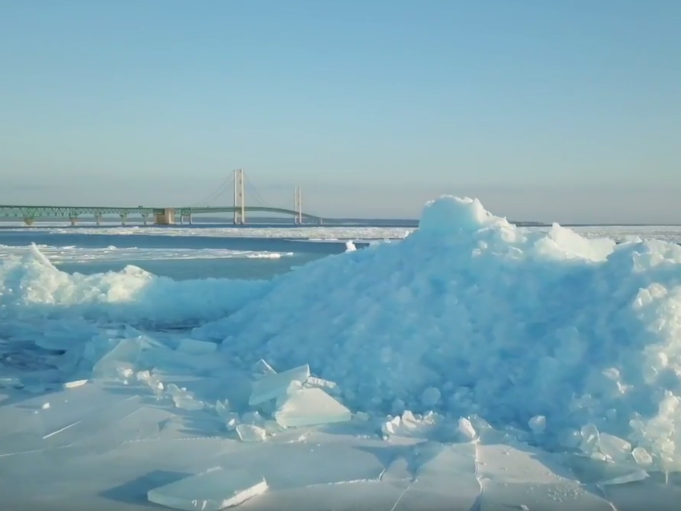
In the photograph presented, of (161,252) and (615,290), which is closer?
(615,290)

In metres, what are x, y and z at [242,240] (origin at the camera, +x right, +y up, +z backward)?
(-5.70, 0.89, -39.59)

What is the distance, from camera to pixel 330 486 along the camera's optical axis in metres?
3.75

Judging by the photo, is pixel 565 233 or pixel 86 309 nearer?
pixel 565 233

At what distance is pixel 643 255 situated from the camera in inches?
223

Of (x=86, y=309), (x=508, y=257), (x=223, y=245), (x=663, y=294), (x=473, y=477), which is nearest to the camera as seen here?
(x=473, y=477)

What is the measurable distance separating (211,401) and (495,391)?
2207 mm

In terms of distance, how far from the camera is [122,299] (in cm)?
1081

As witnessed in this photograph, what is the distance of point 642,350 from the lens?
4.64 meters

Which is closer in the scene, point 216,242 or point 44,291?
point 44,291

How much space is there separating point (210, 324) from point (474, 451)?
4.83 meters

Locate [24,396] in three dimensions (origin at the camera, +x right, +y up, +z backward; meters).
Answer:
(-2.53, -1.13, -5.56)

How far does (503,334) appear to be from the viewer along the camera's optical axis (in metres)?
5.52

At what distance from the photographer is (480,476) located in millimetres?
3872

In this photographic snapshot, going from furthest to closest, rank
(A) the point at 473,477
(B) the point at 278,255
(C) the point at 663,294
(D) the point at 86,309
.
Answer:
1. (B) the point at 278,255
2. (D) the point at 86,309
3. (C) the point at 663,294
4. (A) the point at 473,477

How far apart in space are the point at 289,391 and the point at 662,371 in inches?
104

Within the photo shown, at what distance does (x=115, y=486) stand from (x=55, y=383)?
101 inches

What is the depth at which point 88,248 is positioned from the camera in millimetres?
28351

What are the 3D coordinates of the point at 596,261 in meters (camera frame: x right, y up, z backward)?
(2.50, -0.06, -6.36)

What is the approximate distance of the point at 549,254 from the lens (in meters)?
6.46

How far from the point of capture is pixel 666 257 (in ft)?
19.2

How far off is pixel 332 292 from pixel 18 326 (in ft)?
14.9

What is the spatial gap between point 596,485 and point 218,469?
7.13ft
